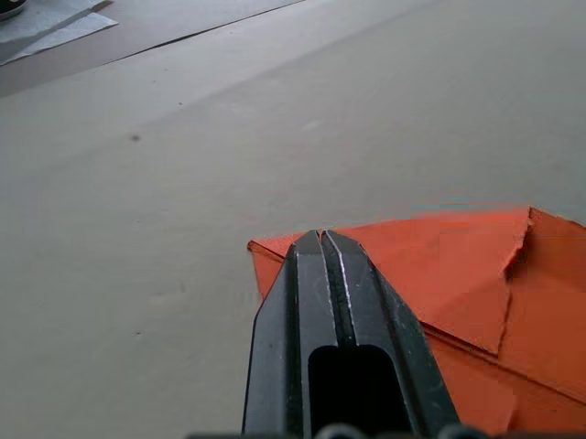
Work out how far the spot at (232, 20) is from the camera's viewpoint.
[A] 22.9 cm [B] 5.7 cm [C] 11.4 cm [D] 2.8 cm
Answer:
[A] 22.9 cm
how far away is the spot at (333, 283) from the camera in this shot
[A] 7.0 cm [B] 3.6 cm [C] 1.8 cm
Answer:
[A] 7.0 cm
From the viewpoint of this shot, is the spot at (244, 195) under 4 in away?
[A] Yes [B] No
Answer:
[B] No
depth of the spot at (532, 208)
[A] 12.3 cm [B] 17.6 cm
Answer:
[A] 12.3 cm
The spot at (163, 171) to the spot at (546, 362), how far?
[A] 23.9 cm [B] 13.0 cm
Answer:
[B] 13.0 cm
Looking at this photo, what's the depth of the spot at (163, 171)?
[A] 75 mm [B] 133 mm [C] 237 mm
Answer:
[B] 133 mm
